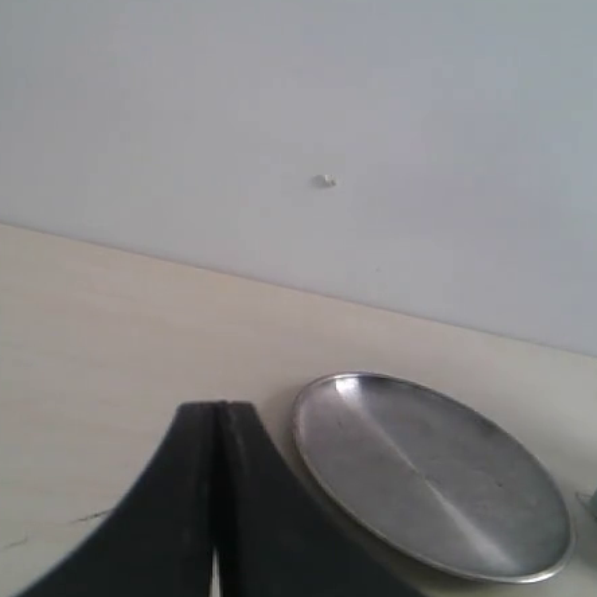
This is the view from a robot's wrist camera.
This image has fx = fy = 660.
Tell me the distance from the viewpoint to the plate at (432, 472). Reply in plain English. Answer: From the lens, the plate is about 48.9 cm away.
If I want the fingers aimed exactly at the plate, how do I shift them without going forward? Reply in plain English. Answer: The planar move that aligns the end effector with the plate is 15.9 cm right and 23.6 cm down.
